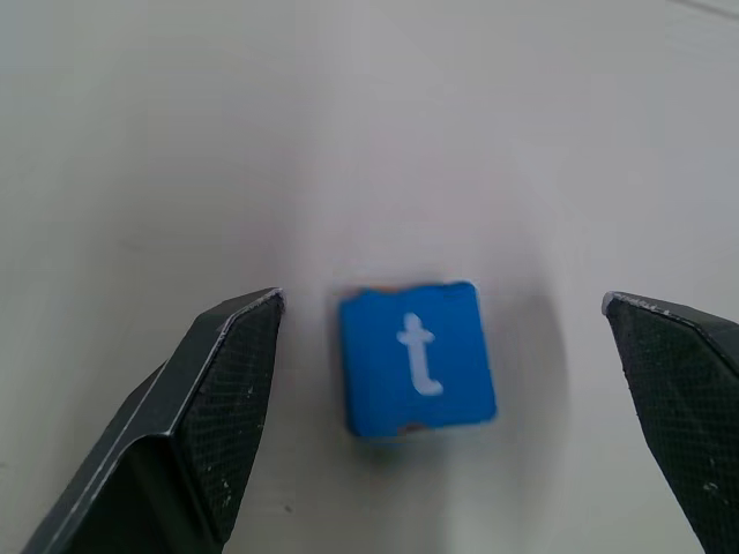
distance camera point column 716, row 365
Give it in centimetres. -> Roughly 6.6cm from the viewpoint.
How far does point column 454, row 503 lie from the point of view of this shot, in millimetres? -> The camera is 96mm from point column 454, row 503.
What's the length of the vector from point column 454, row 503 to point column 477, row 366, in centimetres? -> Approximately 3.0cm.
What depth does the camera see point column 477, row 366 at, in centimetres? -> Its depth is about 9.5cm.
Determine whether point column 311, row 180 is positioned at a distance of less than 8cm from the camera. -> No
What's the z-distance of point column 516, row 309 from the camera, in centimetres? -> Point column 516, row 309 sits about 11.1cm away.
